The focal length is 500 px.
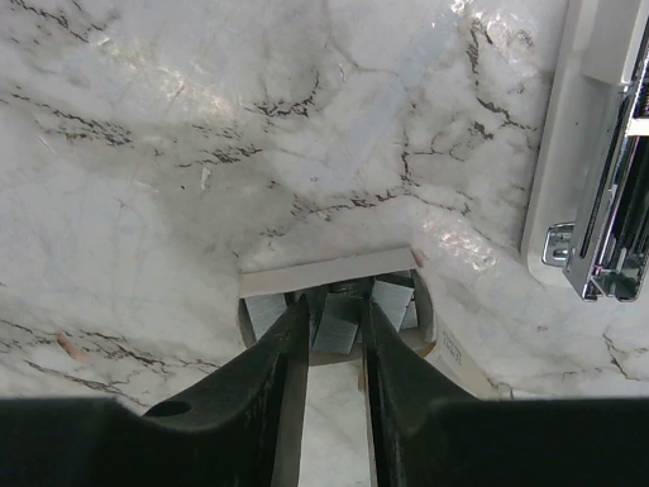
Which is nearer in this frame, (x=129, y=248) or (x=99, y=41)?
(x=99, y=41)

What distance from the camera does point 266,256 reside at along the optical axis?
15.6 cm

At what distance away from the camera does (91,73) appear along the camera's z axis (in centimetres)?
13.3

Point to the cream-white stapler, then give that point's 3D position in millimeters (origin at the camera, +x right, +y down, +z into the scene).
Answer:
(605, 132), at (66, -26, 112)

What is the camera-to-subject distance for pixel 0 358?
0.589ft

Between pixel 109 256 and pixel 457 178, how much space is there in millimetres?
109

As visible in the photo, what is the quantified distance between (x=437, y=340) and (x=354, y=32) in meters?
0.10

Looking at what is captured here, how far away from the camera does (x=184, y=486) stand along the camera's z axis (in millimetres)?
49

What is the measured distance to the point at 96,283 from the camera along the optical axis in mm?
163

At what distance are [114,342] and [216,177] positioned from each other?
0.07 m

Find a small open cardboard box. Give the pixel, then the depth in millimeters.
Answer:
(327, 273), 153 millimeters

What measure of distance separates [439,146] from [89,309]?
124 millimetres

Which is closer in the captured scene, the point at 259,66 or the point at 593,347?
the point at 259,66

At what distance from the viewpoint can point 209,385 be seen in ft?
0.29

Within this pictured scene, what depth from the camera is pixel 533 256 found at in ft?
0.47

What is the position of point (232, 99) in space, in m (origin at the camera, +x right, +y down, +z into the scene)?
(-0.024, -0.038, 0.134)

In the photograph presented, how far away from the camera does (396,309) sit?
15.6 centimetres

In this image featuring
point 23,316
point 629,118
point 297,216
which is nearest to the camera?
point 629,118

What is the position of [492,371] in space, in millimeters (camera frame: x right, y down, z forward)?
(61, 46, 175)
